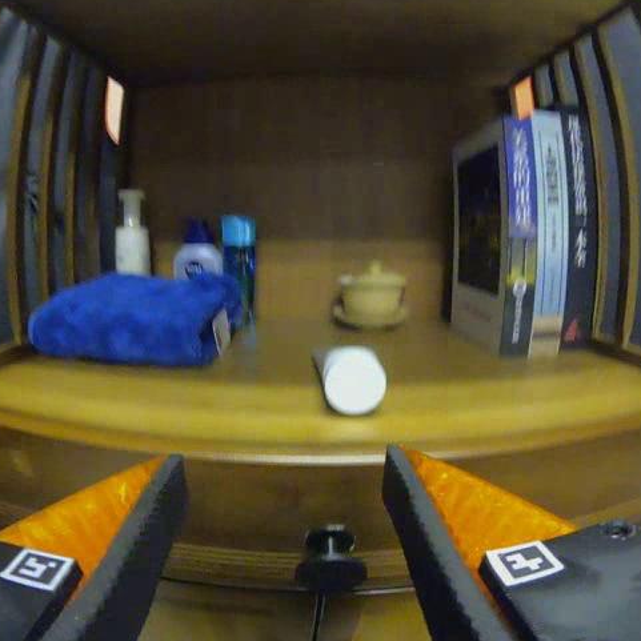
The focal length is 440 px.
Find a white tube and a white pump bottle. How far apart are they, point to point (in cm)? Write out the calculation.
White tube: at (351, 379), depth: about 27.3 cm
White pump bottle: at (131, 236), depth: about 55.6 cm
Gap in the image plane: about 29.2 cm
Depth gap = 55.6 - 27.3 = 28.3 cm
Distance = sqrt(gap in the image plane^2 + depth gap^2) = sqrt(29.2^2 + 28.3^2) = 40.7 cm
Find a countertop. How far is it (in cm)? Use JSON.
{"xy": [171, 396], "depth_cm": 30.2}
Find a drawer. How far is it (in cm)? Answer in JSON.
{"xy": [277, 516], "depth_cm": 21.8}
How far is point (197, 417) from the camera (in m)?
0.269
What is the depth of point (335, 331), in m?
0.505
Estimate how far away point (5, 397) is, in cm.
26.8
